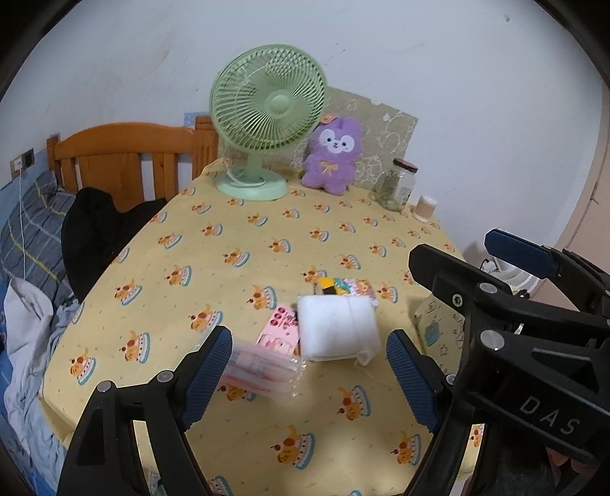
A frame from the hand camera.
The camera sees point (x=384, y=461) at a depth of 16 centimetres.
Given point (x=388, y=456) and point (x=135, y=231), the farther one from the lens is point (x=135, y=231).
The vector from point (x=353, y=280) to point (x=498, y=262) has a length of 71 centimetres.
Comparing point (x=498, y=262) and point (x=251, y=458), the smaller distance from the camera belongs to point (x=251, y=458).
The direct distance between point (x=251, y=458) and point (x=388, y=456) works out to 13 centimetres.
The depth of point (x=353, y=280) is 31 centimetres.
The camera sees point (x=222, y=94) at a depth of 28 centimetres.
